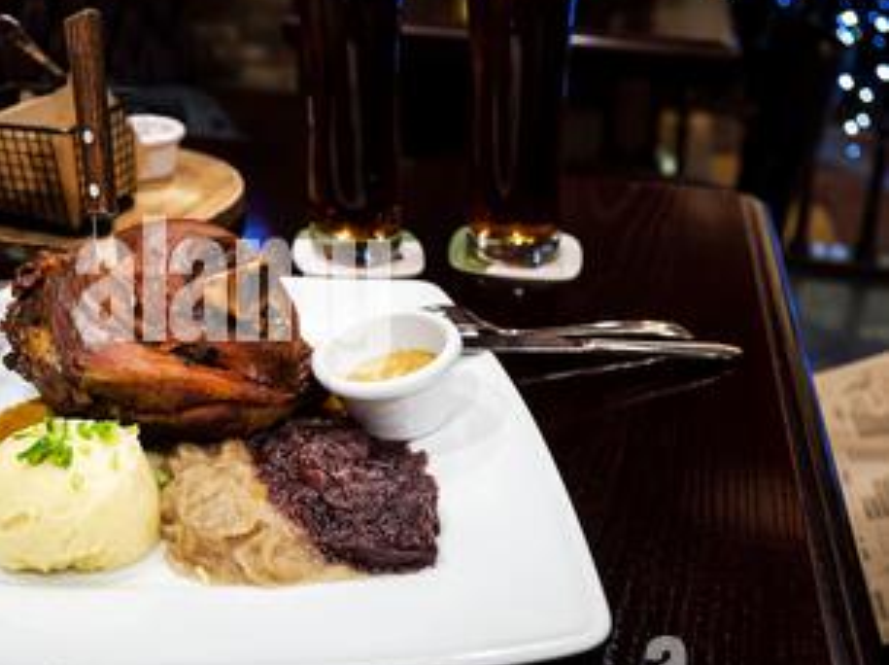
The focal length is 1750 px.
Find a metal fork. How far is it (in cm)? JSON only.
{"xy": [564, 331], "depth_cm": 89.5}
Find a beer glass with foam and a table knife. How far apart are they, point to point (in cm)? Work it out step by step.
Beer glass with foam: pixel (520, 68), depth ≈ 98.7 cm
Table knife: pixel (598, 345), depth ≈ 88.6 cm
Offset across the image ≈ 15.7 cm
Depth offset = 98.7 - 88.6 = 10.1 cm
Straight-line distance = √(offset across the image² + depth offset²) = √(15.7² + 10.1²) = 18.7 cm
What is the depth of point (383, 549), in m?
0.717
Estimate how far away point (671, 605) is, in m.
0.710
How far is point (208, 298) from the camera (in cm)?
80.6
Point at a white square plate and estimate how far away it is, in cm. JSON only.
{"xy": [164, 611], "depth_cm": 69.0}
